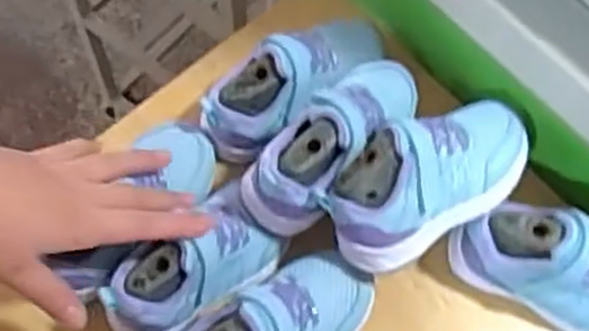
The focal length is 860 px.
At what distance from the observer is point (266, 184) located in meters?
0.56

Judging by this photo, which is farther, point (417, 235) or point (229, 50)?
point (229, 50)

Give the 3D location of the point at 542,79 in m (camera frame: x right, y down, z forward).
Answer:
(0.173, -0.060, 0.599)

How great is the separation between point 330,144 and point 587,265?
0.625ft

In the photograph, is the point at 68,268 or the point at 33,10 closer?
the point at 68,268

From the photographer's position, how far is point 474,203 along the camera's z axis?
58.2cm

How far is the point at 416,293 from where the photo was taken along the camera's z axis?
25.00 inches

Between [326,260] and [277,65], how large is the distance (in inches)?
5.60

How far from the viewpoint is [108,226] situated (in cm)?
52.6

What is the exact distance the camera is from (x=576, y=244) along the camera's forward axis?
0.57m

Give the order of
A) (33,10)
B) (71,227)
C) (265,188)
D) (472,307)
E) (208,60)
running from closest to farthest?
(71,227) < (265,188) < (472,307) < (208,60) < (33,10)

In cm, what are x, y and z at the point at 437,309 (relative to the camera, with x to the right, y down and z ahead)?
(10.6, 10.6, 63.2)

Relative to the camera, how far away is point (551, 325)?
2.048 ft

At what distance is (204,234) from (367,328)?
0.15 metres

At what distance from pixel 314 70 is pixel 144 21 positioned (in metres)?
0.55

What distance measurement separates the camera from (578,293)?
1.944 ft

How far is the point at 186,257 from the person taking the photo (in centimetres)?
55.6

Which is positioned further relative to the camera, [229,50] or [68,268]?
[229,50]

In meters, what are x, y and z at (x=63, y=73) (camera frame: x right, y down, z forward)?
(-0.416, -0.165, 1.558)

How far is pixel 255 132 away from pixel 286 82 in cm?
4.3

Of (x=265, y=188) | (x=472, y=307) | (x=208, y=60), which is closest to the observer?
(x=265, y=188)

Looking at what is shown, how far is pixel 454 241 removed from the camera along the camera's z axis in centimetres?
63.5

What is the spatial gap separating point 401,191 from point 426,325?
0.12 metres
